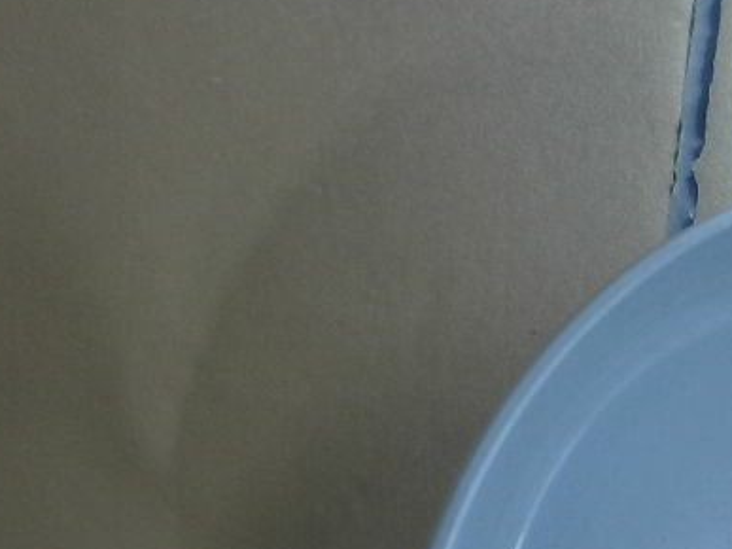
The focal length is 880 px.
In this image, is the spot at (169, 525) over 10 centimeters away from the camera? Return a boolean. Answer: true
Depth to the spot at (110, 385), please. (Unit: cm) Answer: 16.4 centimeters
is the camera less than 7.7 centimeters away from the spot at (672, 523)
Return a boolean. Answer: false
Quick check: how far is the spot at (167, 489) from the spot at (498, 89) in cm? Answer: 11.0 centimeters
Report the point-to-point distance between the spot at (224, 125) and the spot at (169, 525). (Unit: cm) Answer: 7.9 centimeters
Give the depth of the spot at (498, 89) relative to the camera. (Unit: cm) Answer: 19.5 centimeters
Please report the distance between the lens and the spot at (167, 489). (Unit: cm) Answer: 17.0 centimeters
